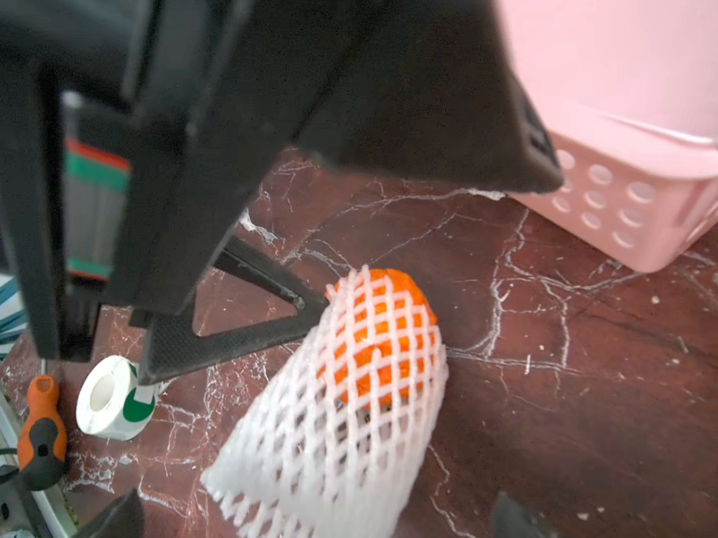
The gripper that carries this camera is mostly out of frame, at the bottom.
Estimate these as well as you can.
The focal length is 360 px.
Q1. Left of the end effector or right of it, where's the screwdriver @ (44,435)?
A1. left

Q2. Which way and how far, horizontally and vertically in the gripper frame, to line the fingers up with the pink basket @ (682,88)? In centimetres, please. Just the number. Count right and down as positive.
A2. +19.3, -10.0

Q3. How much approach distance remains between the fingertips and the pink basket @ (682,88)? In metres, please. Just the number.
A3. 0.156

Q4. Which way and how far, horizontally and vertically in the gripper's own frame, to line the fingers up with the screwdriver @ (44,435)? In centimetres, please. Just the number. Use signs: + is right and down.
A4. -21.1, +11.9

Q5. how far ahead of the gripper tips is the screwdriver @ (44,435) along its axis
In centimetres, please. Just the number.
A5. 14.3

